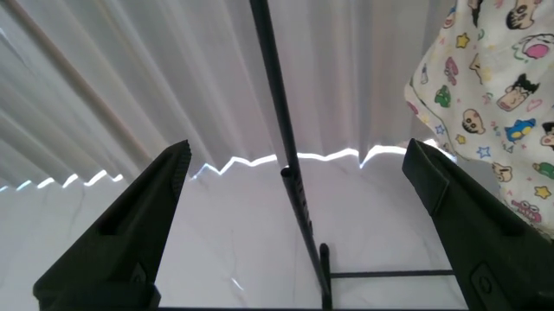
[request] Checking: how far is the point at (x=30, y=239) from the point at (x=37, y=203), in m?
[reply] It's about 0.260 metres.
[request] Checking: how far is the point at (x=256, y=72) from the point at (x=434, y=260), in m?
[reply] It's about 1.004 metres.
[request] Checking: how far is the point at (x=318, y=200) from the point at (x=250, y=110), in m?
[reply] It's about 0.528 metres.
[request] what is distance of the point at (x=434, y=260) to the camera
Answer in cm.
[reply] It's about 105.0 centimetres away.
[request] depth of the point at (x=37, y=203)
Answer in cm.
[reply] Maybe 167.7 centimetres.
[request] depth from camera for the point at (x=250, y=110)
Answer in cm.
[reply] The point at (x=250, y=110) sits about 129.1 centimetres away.
